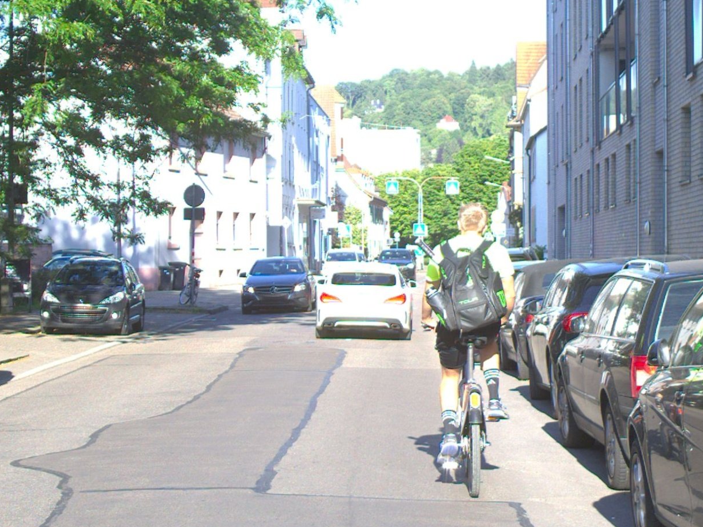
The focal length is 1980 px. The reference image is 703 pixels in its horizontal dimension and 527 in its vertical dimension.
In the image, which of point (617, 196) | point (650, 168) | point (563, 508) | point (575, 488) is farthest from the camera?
point (617, 196)

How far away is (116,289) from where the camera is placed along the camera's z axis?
39.0 m

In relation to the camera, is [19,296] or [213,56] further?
[19,296]

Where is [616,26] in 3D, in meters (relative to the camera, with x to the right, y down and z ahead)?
(7.15, -6.37, 53.65)

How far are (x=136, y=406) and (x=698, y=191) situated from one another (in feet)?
50.0

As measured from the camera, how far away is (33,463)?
14914 mm

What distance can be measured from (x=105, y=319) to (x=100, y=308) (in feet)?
1.02

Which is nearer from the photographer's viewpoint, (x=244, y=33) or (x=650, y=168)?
(x=244, y=33)

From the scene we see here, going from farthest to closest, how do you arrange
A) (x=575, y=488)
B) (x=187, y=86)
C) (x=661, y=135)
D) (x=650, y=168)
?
(x=650, y=168), (x=661, y=135), (x=187, y=86), (x=575, y=488)

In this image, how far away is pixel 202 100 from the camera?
33.9m

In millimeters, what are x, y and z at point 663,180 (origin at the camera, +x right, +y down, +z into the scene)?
(6196, -1637, 39443)

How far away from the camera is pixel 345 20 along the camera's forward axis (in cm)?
3367

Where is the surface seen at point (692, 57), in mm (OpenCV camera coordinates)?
(5898, -3550, 34413)

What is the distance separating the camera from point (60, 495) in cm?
1274

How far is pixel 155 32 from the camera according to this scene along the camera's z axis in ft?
110

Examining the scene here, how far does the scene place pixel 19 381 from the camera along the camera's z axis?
25.9m

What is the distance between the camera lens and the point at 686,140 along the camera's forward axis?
115 feet

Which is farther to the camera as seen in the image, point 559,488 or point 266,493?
point 559,488

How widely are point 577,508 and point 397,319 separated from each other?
76.1 ft

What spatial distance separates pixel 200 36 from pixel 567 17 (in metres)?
43.6

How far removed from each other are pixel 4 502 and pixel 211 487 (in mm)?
1343

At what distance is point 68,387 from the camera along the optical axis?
23927 millimetres

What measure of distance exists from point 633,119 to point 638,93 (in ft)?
2.30
